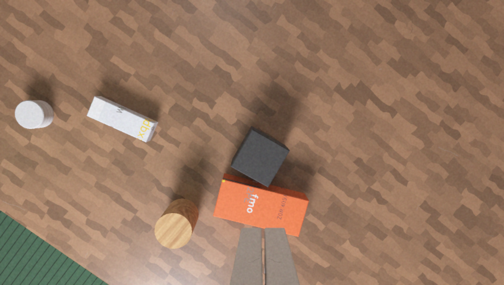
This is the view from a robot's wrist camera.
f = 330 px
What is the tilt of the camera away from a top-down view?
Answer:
7 degrees
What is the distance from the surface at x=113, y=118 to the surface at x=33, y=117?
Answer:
89 mm
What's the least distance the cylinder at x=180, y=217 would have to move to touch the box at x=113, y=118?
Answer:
80 mm
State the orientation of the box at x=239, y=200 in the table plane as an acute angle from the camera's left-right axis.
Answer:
15 degrees
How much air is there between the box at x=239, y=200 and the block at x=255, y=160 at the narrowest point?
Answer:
7 mm
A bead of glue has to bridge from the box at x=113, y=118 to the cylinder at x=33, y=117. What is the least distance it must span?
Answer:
47 mm
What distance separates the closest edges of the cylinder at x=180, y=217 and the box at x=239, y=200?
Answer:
22 mm
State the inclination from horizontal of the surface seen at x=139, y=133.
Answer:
0 degrees
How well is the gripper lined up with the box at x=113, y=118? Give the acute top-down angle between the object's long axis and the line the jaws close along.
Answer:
26 degrees
